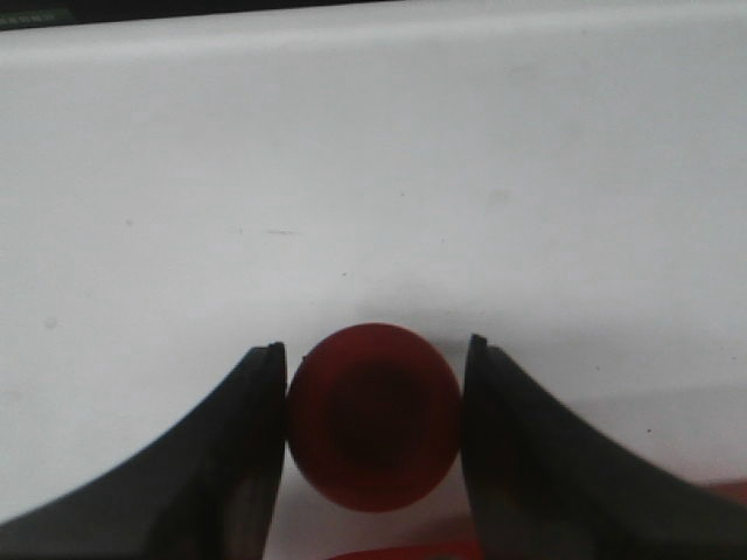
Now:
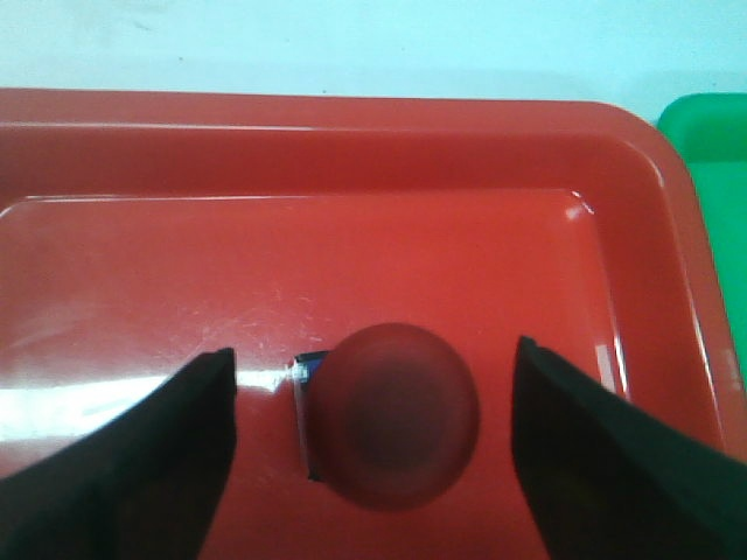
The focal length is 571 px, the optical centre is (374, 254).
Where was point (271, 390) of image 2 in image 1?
out of view
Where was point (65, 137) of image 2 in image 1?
out of view
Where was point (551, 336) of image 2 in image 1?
out of view
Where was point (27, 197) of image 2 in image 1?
out of view
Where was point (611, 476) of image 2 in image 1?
on the gripper
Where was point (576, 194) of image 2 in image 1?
out of view
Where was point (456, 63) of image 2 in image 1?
out of view
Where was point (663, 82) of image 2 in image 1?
out of view
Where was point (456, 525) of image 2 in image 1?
out of view
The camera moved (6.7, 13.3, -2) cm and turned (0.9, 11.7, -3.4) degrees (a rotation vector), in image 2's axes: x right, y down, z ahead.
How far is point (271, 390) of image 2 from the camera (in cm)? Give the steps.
In image 1: out of view, so can't triangulate
Estimated depth ≈ 19.2 cm
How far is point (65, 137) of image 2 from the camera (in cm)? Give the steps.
In image 1: out of view, so can't triangulate
Estimated depth ≈ 17.4 cm
